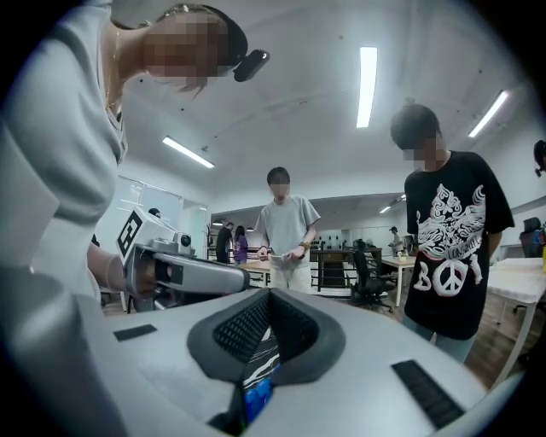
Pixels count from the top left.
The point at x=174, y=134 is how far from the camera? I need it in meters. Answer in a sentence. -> It's 2.01m away.
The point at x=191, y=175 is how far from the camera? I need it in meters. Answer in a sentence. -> It's 3.26m away.
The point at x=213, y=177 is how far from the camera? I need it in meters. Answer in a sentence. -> It's 3.76m away.
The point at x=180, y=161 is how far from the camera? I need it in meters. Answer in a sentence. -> It's 2.88m away.
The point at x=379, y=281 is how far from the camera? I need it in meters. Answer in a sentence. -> It's 1.55m away.
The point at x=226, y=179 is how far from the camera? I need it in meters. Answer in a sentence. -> It's 3.52m away.
